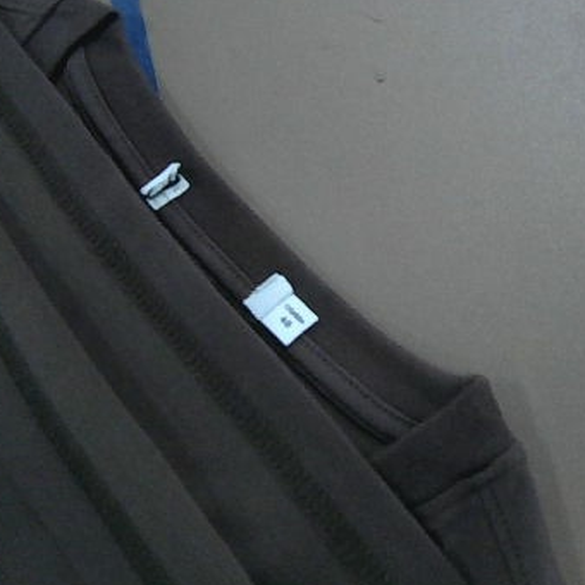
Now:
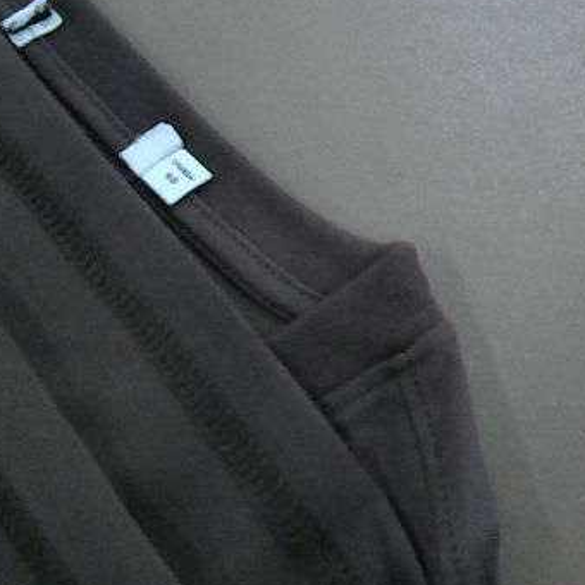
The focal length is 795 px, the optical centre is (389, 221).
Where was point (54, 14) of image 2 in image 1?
[182, 180]
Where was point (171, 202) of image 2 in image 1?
[286, 342]
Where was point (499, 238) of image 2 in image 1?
[558, 368]
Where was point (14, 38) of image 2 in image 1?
[152, 202]
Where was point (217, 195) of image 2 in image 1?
[323, 335]
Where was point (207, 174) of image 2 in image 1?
[314, 317]
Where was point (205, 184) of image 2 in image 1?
[313, 326]
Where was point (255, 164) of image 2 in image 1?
[353, 304]
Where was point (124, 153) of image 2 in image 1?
[246, 301]
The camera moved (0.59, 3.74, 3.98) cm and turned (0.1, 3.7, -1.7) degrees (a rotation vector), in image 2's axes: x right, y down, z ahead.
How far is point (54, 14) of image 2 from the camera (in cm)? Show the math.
Match in image 1: (182, 180)
Lens distortion: small
With the camera's turn undone = (182, 180) rotated by (-0.1, -3.7, 1.7) degrees = (128, 174)
Shift in y = 174 - 14 = 160 px
Pixels from centre = 174 - 221 = -47 px
Depth = (focal length * move down - pixels from centre * move ahead) / shift = (795 * 3.74 - (-47) * 3.98) / 160 = (2973.3 - (-187.06)) / 160 = 3160.36 / 160 = 19.8 cm
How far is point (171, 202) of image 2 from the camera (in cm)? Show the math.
Match in image 1: (286, 342)
Lens distortion: small
With the camera's turn undone = (286, 342) rotated by (-0.1, -3.7, 1.7) degrees = (230, 341)
Shift in y = 341 - 202 = 139 px
Pixels from centre = 341 - 221 = 120 px
Depth = (focal length * move down - pixels from centre * move ahead) / shift = (795 * 3.74 - 120 * 3.98) / 139 = (2973.3 - 477.6) / 139 = 2495.7 / 139 = 18.0 cm
